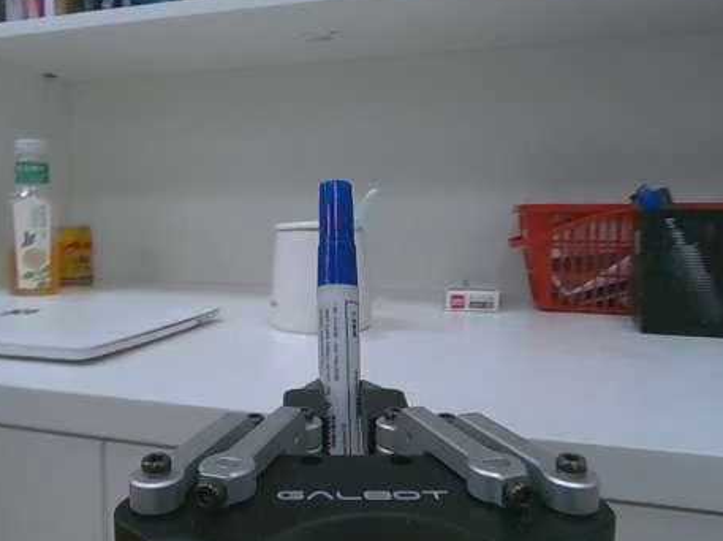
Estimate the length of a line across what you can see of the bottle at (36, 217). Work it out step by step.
True size ≈ 4.8 cm
Edges: (11, 217), (52, 217)
Size in pixels = 52 − 11 = 41 px
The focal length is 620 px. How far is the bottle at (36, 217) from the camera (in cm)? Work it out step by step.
Distance = focal length × true size ÷ size in pixels = 620 × 4.8 ÷ 41 = 72.6 cm
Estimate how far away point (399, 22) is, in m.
0.693
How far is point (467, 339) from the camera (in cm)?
50.8
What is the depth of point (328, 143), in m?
0.869
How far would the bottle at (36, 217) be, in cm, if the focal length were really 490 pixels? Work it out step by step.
Distance = focal length × true size ÷ size in pixels = 490 × 4.8 ÷ 41 = 57.4 cm
